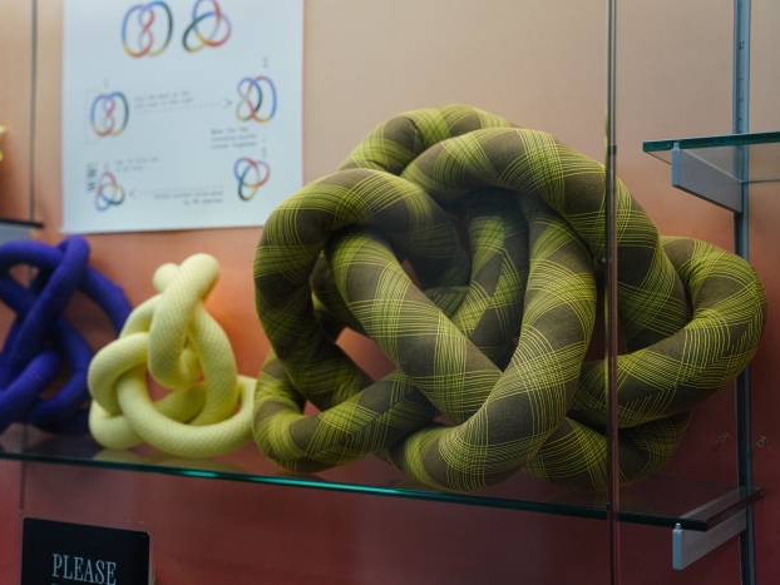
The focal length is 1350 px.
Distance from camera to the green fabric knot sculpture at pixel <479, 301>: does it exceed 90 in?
No.

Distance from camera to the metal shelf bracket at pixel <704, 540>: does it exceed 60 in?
No.

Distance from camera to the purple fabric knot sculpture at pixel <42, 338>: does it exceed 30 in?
Yes.

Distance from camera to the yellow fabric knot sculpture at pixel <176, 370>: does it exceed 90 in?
No.

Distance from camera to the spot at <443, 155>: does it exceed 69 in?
No.

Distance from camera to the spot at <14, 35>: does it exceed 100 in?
No.

